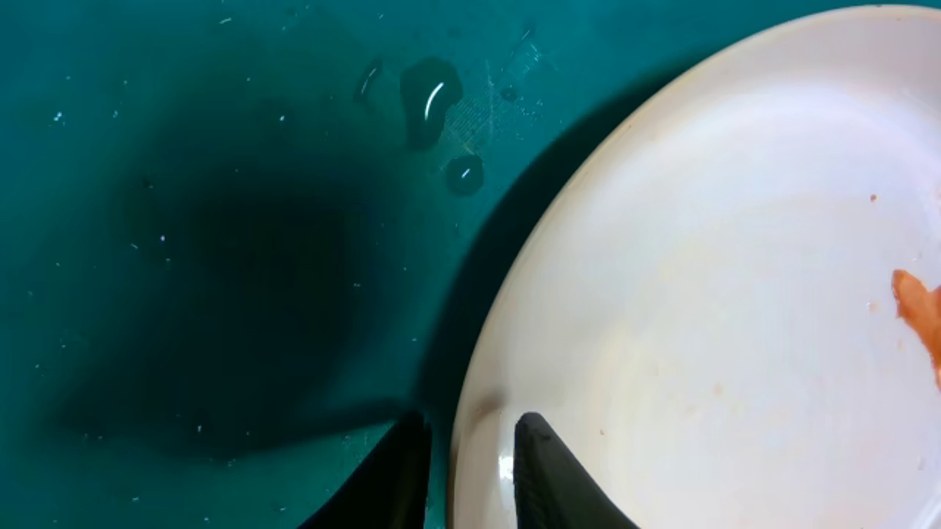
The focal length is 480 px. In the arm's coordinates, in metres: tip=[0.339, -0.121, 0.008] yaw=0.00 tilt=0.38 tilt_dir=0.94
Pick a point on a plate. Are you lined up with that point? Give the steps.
Plate: at (700, 340)
Going straight down, the gripper lands at: (461, 420)
Error right in the image ~ 0.056 m
Error up in the image ~ 0.015 m
Image right, in the arm's axes = (cos(yaw), sin(yaw)) = (cos(0.00), sin(0.00)) = (1.000, 0.000)
Image up, in the arm's axes = (-sin(yaw), cos(yaw)) = (0.000, 1.000)
Move = error right * image right + error up * image up = 0.056 * (1.000, 0.000) + 0.015 * (0.000, 1.000) = (0.056, 0.015) m
Target = tip + move = (0.339, -0.121) + (0.056, 0.015) = (0.395, -0.106) m
Distance to move = sqrt(0.056**2 + 0.015**2) = 0.058 m
Lined up (within 0.02 m)? 0.058 >= 0.02, so no
